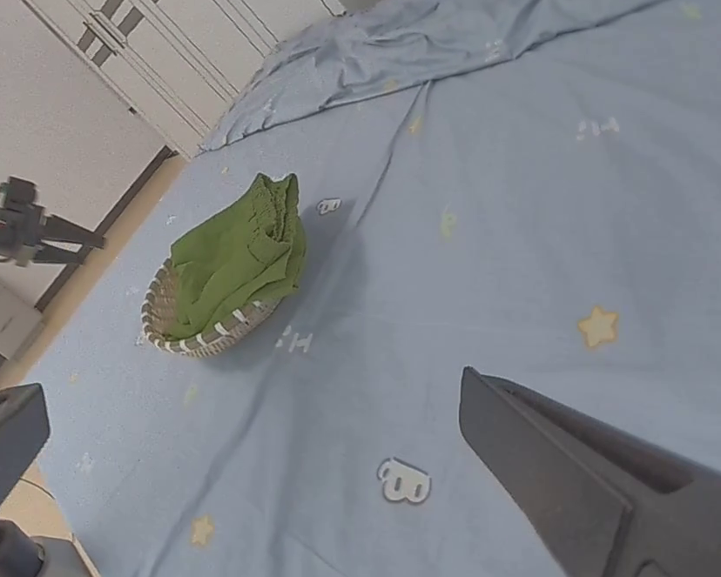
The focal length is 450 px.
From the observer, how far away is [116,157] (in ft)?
10.752

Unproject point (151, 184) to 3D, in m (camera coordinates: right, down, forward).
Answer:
(-1.755, -0.834, 3.479)

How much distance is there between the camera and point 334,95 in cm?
92.1

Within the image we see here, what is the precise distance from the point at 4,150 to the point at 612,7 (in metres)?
3.734

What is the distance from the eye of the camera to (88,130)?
3.064m

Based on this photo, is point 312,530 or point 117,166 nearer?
point 312,530

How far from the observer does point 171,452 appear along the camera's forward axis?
560 mm

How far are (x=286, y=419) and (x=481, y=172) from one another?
1.212 feet

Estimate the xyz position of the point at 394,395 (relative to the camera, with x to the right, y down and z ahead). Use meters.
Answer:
(0.034, 0.102, 0.449)

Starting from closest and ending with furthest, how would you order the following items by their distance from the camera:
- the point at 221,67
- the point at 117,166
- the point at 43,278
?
the point at 221,67, the point at 43,278, the point at 117,166

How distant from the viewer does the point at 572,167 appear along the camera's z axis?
47.7 centimetres

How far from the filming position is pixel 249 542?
0.423 m

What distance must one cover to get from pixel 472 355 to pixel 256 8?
1477 millimetres

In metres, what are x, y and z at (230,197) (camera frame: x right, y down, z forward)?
(-0.290, -0.201, 0.976)

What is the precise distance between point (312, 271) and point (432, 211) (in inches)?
7.24

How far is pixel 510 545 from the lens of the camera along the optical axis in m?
0.316

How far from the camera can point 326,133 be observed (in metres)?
0.885

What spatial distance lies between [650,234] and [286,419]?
398 mm

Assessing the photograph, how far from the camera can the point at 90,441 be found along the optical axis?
2.202 feet

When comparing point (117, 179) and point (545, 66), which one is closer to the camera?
point (545, 66)

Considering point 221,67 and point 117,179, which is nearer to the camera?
point 221,67

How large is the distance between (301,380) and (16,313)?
10.289 ft

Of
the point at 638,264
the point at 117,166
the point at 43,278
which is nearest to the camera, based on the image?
the point at 638,264
